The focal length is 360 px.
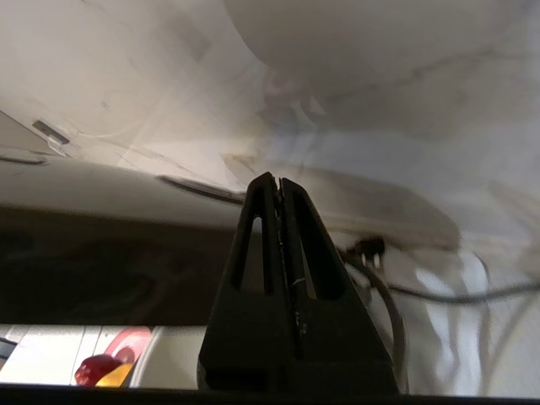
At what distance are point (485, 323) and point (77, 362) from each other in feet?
2.690

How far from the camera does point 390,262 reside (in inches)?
17.71

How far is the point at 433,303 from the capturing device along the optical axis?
409mm

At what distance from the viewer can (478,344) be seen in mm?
374

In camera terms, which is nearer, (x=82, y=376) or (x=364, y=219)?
(x=364, y=219)

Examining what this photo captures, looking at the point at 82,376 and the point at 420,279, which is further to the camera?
the point at 82,376

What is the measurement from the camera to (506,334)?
36.6 cm

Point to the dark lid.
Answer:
(50, 253)

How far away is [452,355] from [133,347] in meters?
0.555

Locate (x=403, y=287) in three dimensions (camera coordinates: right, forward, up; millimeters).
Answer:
(152, 431, -98)

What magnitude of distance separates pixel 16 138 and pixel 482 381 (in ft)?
3.650

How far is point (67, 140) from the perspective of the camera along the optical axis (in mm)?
874

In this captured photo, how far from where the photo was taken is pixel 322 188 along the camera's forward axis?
44.2 cm

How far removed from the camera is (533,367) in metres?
0.346

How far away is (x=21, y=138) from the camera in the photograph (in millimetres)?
942

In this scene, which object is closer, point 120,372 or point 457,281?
point 457,281

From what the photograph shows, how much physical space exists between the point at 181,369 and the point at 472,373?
300 millimetres

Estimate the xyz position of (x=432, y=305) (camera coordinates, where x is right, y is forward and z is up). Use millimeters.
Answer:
(175, 408, -111)
